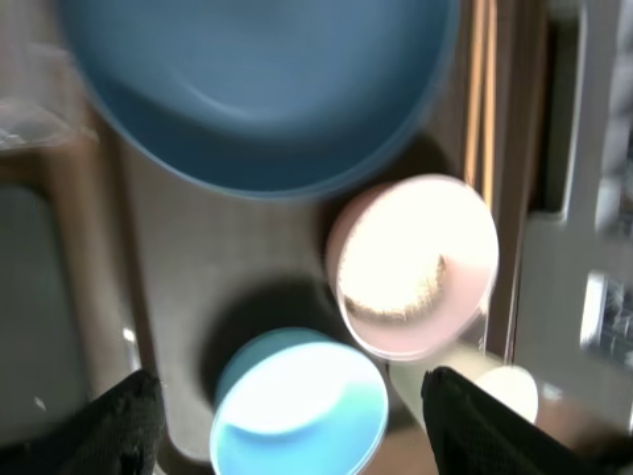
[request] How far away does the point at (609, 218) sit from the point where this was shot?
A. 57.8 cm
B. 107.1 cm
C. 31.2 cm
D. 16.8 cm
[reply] C
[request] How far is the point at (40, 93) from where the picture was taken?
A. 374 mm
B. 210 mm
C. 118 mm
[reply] B
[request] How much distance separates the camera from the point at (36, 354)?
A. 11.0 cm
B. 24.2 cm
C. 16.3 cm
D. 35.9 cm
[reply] B
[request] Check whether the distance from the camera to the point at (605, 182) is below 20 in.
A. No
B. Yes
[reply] B
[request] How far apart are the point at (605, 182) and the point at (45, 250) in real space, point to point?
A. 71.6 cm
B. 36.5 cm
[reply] B
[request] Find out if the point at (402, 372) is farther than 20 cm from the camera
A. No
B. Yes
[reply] B
